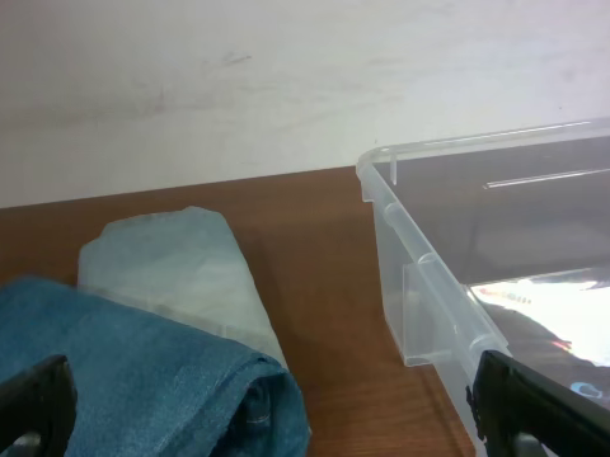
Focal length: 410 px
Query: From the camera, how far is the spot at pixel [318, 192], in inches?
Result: roughly 22.1 in
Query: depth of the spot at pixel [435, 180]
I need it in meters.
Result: roughly 0.318 m
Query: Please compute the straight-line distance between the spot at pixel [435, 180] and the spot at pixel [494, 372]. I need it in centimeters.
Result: roughly 24.5 cm
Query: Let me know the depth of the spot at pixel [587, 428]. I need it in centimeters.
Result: roughly 6.5 cm
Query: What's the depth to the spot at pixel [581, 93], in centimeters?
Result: roughly 60.1 cm
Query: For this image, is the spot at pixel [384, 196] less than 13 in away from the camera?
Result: yep
